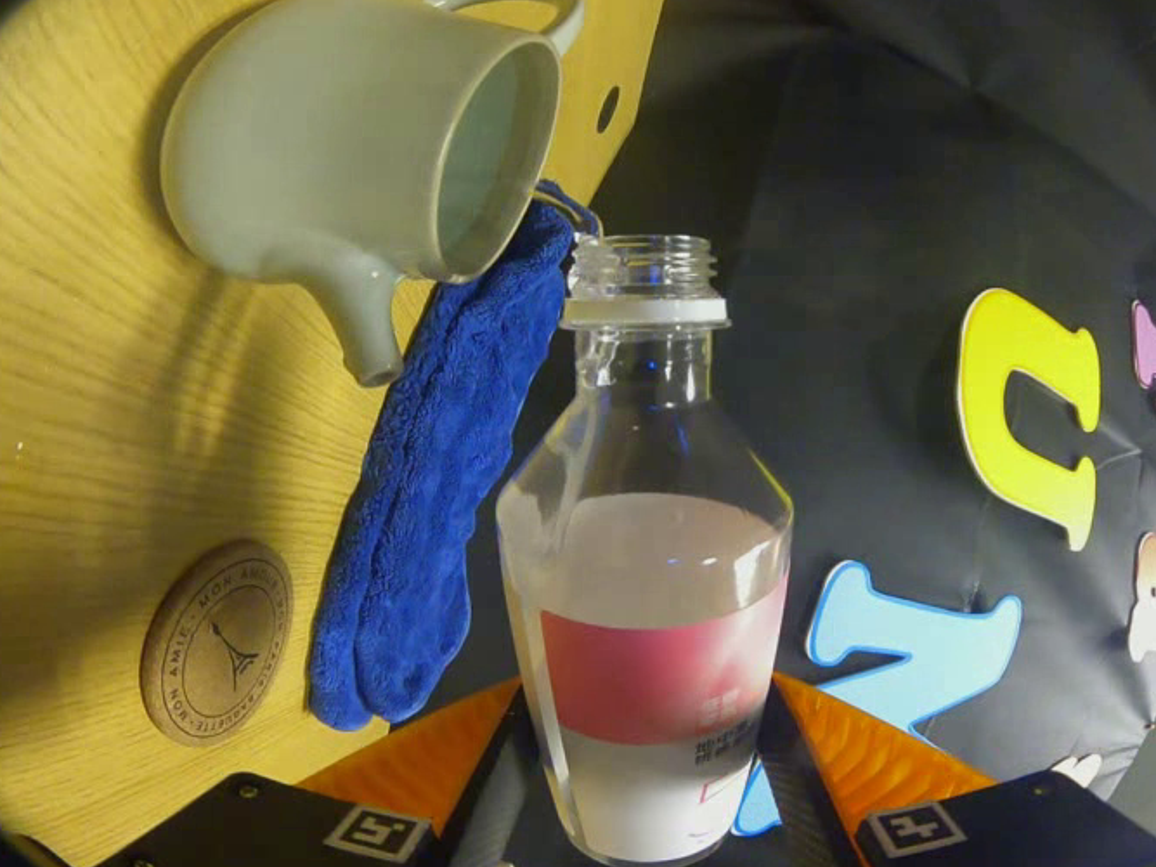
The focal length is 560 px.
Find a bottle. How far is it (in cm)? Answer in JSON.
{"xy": [643, 512], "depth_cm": 9.1}
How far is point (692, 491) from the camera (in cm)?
9.3
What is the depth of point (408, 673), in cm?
27.6
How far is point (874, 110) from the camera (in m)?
0.606
